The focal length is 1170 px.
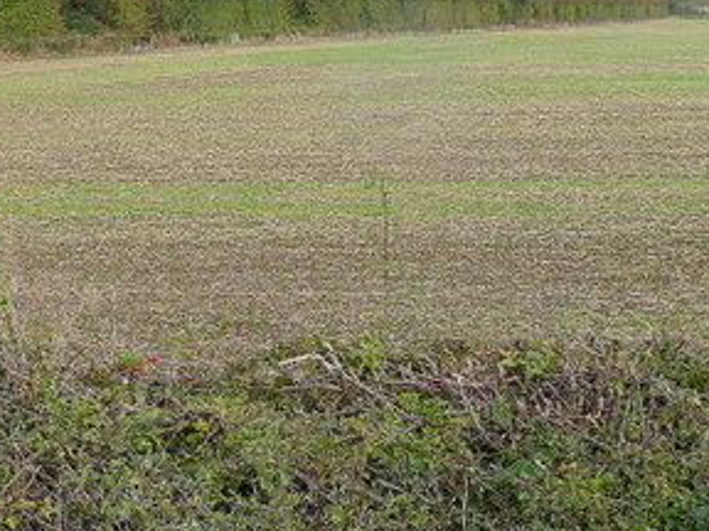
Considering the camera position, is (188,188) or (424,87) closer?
(188,188)

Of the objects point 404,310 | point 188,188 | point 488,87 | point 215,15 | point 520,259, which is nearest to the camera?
point 404,310

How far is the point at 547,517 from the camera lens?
4.00 meters

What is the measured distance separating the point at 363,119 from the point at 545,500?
20.2 meters

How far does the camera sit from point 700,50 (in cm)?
4987

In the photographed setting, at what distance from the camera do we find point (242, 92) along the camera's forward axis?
30.8 meters

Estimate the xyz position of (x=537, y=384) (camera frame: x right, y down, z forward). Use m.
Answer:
(0.81, 0.53, 5.32)

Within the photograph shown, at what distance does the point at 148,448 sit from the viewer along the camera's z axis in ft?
14.2

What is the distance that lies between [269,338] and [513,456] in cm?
327

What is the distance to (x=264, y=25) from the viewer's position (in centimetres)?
6224

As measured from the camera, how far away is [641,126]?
21558mm

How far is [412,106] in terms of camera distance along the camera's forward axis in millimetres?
26399

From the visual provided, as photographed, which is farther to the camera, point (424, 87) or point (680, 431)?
point (424, 87)

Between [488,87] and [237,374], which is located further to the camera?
[488,87]

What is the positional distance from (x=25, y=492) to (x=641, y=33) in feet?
242

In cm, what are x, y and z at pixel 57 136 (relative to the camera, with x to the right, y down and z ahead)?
(-544, -237, 2108)

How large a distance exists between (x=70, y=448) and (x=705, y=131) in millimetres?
18040

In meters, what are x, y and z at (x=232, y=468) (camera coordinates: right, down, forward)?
(-0.46, 0.76, 4.46)

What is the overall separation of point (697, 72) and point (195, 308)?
30.4 metres

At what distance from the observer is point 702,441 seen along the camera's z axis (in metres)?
4.29

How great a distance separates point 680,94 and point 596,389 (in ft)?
81.0

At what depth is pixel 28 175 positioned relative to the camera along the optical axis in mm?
16316

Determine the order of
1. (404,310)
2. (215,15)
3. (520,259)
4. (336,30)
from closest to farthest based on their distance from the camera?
(404,310) → (520,259) → (215,15) → (336,30)
